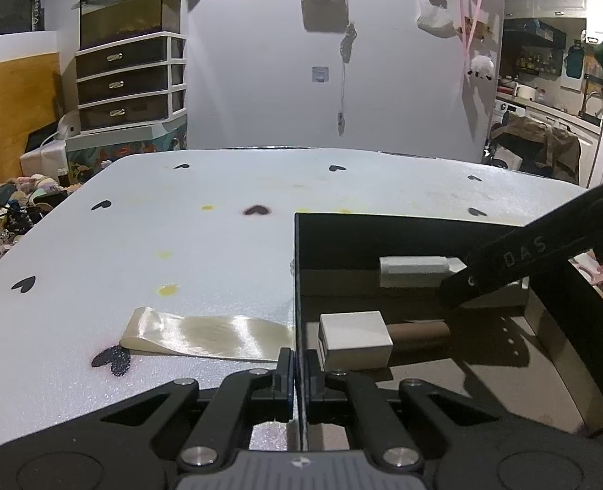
Check: pixel [211, 383] nearer than 2.9 inches to camera?
No.

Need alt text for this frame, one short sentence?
A wrist camera view of a white table with black hearts, a pale ribbon and an open black box holding blocks and a brown cylinder.

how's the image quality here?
The scene is readable and evenly lit overall, but the image is a bit grainy and soft in the background.

How far into the scene is the cream ribbon at pixel [208, 335], counting from the camera? No need to be exact.
8 inches.

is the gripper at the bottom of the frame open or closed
Looks closed or nearly closed

